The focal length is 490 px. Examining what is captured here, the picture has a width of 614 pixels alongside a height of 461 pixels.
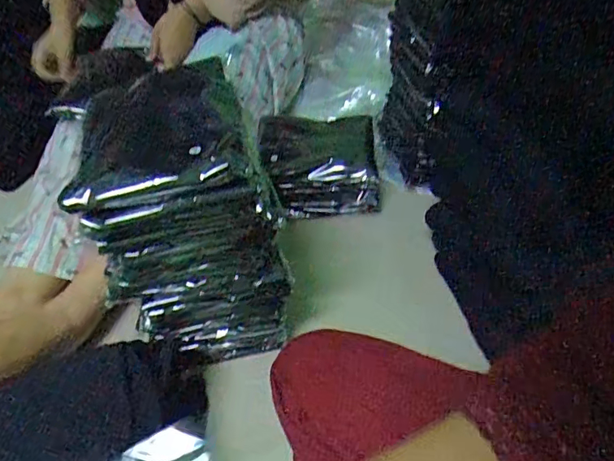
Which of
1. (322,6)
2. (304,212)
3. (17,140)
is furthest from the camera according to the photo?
(322,6)

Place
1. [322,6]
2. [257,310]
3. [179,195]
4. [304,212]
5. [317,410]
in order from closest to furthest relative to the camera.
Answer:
1. [179,195]
2. [317,410]
3. [257,310]
4. [304,212]
5. [322,6]

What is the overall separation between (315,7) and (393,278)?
654 millimetres

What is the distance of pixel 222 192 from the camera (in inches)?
16.78

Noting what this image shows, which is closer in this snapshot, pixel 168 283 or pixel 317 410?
pixel 317 410

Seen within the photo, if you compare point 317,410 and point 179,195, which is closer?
point 179,195

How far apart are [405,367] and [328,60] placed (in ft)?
2.662

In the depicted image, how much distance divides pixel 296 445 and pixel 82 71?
80.6cm

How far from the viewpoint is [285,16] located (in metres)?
0.971

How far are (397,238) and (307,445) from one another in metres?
0.413

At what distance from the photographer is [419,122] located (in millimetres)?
786

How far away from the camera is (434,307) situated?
2.562 feet

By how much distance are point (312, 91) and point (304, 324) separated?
0.533m

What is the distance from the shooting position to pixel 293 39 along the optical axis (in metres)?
1.021

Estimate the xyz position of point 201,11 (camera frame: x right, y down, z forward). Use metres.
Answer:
(-0.191, -0.394, 0.877)

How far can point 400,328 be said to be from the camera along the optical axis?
0.791 meters

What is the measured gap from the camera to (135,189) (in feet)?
1.351

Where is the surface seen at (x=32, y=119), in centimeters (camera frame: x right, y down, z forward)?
(-54.0, -21.8, 95.8)

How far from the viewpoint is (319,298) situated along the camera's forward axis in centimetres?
71.6

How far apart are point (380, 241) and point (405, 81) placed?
25.7cm

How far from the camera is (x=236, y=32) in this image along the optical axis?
0.863 meters

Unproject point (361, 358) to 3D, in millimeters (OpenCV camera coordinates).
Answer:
(56, 132, 504)

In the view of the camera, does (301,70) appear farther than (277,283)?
Yes
